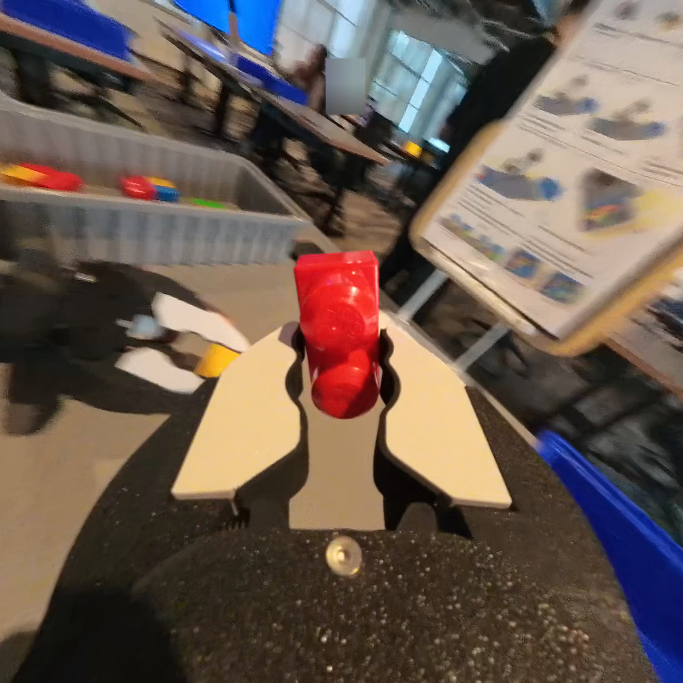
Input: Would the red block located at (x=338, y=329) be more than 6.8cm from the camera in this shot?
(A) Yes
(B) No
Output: A
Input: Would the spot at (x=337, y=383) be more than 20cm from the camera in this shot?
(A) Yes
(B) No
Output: B
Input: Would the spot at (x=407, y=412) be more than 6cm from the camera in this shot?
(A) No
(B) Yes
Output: B
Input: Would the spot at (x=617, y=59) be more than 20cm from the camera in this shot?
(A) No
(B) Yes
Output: B
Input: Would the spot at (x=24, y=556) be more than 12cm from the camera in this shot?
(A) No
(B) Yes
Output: B
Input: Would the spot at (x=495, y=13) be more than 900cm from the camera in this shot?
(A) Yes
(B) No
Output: B
